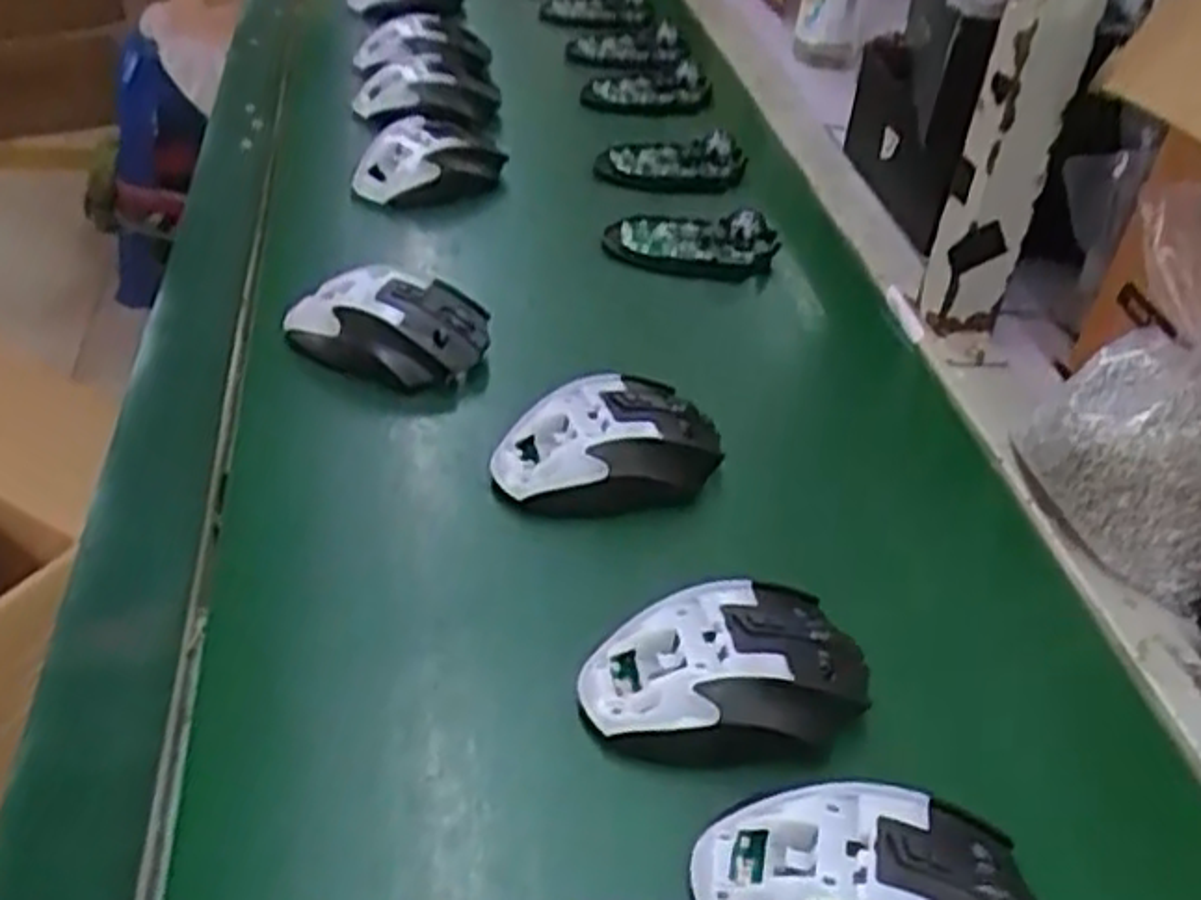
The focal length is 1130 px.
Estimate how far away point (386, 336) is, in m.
0.618
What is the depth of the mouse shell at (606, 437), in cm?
57.2
